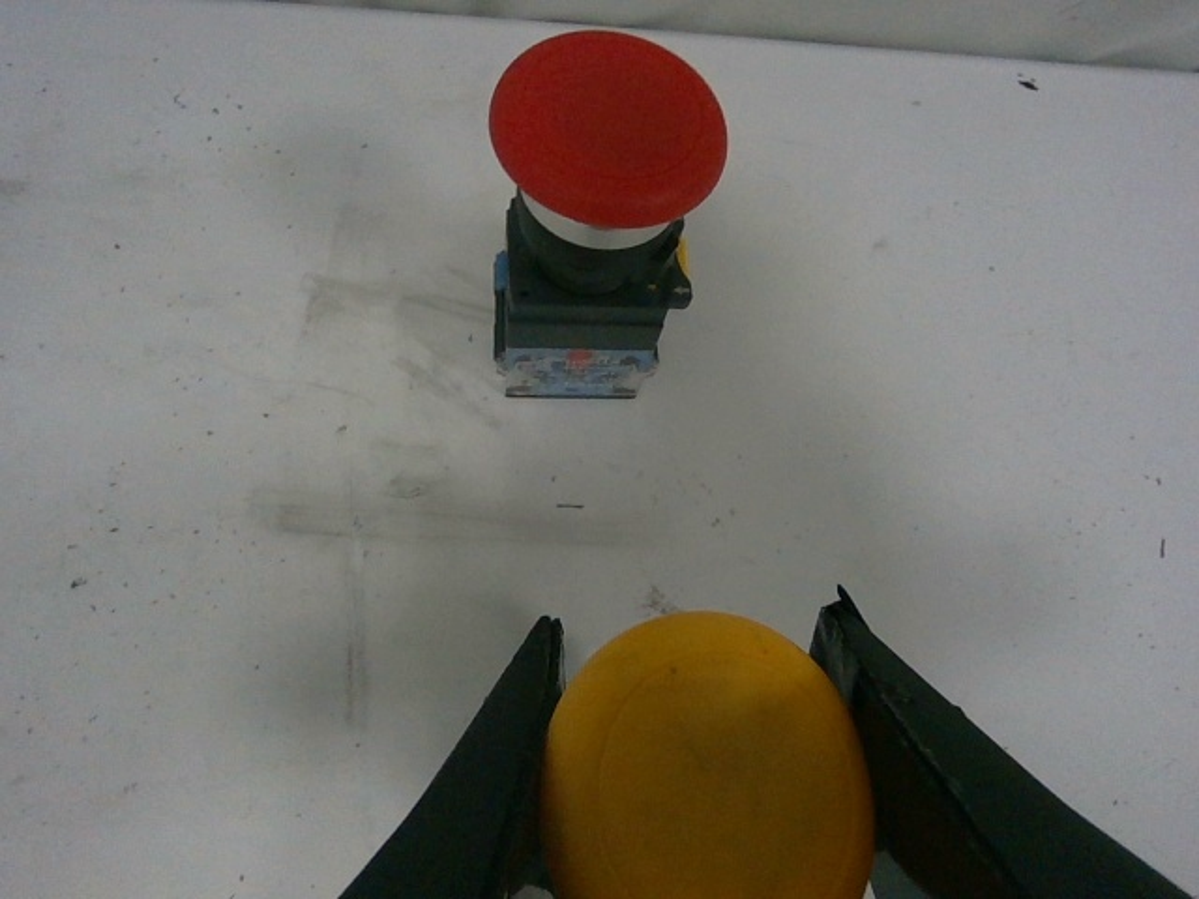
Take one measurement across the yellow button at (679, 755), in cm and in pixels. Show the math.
True size ~ 3.4 cm
Edges: (546, 755), (860, 755)
Size in the image = 860 - 546 = 314 px
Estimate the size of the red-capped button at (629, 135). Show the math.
True size ~ 3.8 cm
Edges: (495, 91), (722, 167)
Size in the image = sqrt((722 - 495)**2 + (167 - 91)**2) = 239 px
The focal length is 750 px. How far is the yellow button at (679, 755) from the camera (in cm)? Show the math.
Distance from the camera = focal length * true size / size in the image = 750 * 3.4 / 314 = 8.1 cm
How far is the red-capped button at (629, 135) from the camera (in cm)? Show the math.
Distance from the camera = focal length * true size / size in the image = 750 * 3.8 / 239 = 11.9 cm
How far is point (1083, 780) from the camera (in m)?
0.166
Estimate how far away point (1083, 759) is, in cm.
16.8
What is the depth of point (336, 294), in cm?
18.4
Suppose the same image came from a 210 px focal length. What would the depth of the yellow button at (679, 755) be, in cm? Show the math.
Distance from the camera = focal length * true size / size in the image = 210 * 3.4 / 314 = 2.3 cm
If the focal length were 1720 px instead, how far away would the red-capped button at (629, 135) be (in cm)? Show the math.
Distance from the camera = focal length * true size / size in the image = 1720 * 3.8 / 239 = 27.3 cm
